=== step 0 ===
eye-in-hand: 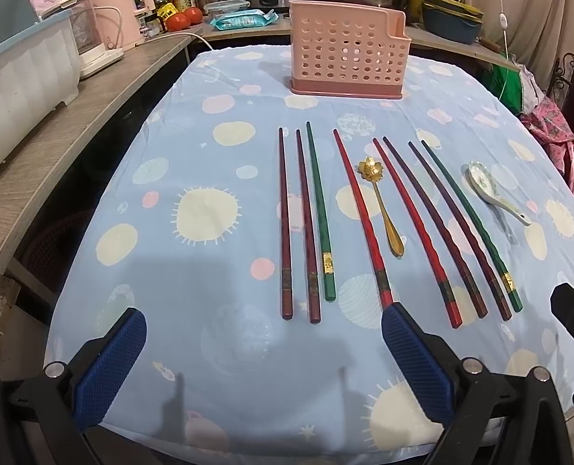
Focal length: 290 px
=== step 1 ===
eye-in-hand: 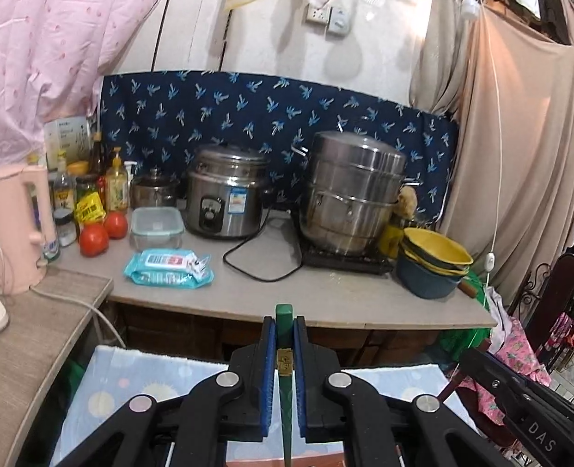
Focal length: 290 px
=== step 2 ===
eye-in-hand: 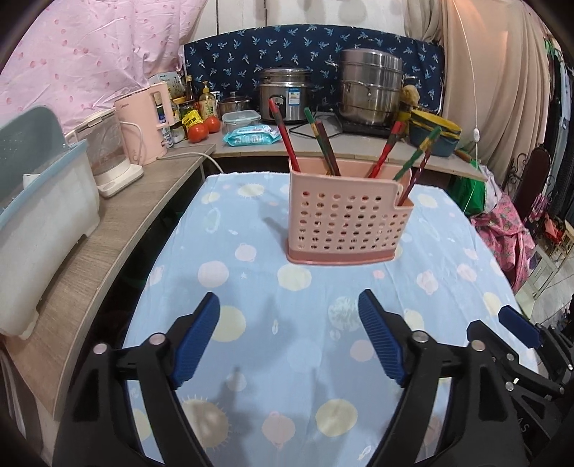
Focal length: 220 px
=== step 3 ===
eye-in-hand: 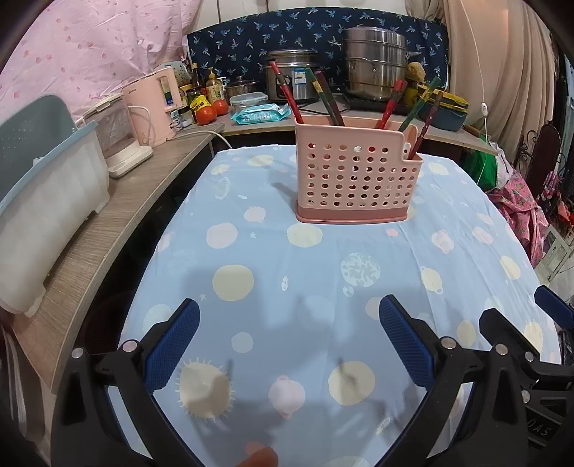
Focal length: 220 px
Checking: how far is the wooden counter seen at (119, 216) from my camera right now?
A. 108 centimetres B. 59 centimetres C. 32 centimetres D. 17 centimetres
C
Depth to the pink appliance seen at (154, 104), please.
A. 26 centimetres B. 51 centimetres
B
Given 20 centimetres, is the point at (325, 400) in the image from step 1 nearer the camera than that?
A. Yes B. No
A
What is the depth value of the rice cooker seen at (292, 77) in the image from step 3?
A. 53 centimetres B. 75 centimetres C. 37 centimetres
B
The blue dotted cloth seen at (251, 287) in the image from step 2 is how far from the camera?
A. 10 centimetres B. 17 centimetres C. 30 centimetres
C
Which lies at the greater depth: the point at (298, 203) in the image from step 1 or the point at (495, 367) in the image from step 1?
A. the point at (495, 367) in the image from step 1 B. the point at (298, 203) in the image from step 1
B
